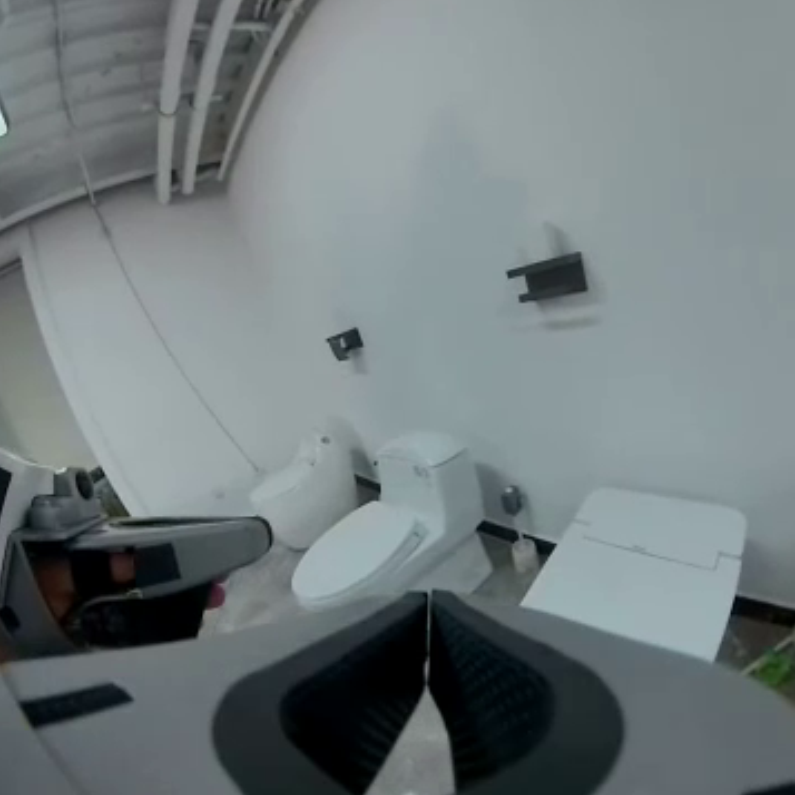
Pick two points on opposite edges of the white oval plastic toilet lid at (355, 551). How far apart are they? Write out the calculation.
Actual span ≈ 45.5 cm
Endpoints: (295, 591), (410, 515)
Apparent span = √((410 - 295)² + (591 - 515)²) = 138 px
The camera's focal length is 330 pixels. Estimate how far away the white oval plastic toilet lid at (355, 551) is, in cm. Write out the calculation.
Distance from the camera = focal length · actual span / apparent span = 330 · 45.5 / 138 = 108.8 cm
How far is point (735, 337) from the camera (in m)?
0.556
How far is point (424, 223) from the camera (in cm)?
101.7
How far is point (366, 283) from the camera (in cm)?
137.9
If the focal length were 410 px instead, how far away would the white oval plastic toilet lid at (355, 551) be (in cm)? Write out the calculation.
Distance from the camera = focal length · actual span / apparent span = 410 · 45.5 / 138 = 135.2 cm
